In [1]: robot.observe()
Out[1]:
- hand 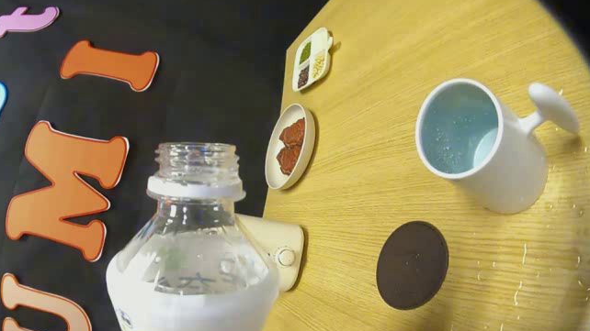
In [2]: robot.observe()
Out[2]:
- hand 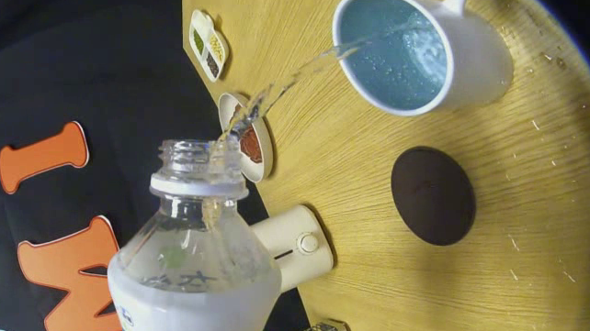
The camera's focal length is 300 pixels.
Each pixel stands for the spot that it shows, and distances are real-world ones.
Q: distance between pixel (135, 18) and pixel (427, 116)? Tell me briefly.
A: Between pixel (135, 18) and pixel (427, 116), the distance is 0.998 m.
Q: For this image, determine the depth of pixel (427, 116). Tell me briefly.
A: Pixel (427, 116) is at a depth of 0.237 m.
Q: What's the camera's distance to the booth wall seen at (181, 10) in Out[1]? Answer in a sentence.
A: The distance between the camera and the booth wall seen at (181, 10) in Out[1] comes out to 0.864 m.
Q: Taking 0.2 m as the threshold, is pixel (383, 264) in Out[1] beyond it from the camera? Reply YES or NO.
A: YES
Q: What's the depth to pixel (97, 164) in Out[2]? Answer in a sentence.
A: Looking through the camera, pixel (97, 164) in Out[2] is about 0.665 m away.
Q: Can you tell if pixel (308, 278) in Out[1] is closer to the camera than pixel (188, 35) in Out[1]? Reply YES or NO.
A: YES
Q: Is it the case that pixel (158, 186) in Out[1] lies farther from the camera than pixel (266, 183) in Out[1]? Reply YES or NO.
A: NO
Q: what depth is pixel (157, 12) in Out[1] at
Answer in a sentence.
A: Measured from the camera, pixel (157, 12) in Out[1] is 0.834 m away.
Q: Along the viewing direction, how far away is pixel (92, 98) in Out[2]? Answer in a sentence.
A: The distance between the camera and pixel (92, 98) in Out[2] comes out to 0.712 m.
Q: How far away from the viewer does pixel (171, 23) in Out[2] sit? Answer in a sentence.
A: In camera coordinates, pixel (171, 23) in Out[2] has a depth of 0.850 m.
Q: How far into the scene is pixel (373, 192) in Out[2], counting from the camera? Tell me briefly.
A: The scene depth at pixel (373, 192) in Out[2] is 0.331 m.
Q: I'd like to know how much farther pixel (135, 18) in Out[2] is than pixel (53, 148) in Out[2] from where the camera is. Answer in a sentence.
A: The depth offset of pixel (135, 18) in Out[2] relative to pixel (53, 148) in Out[2] is 0.182 m.
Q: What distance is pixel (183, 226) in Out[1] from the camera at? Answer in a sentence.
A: Pixel (183, 226) in Out[1] appears at a camera distance of 0.084 m.
